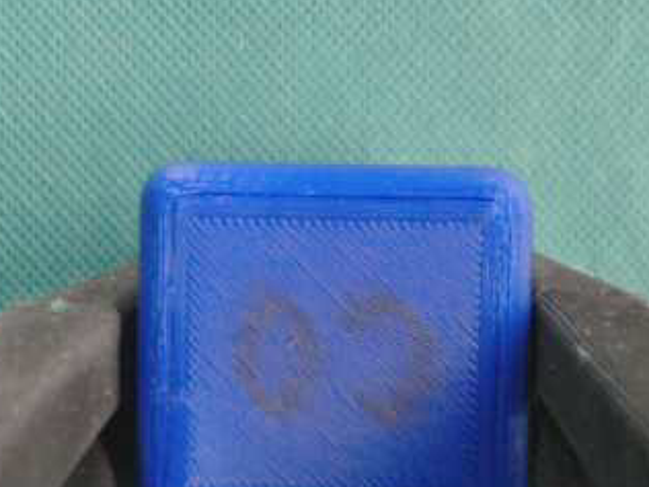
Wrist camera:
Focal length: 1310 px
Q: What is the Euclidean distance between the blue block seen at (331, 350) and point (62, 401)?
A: 2.9 centimeters or so.
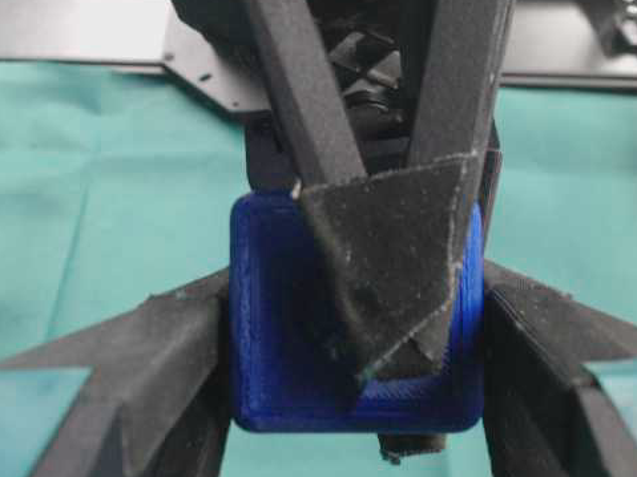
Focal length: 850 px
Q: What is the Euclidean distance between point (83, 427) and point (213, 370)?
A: 4.4 centimeters or so.
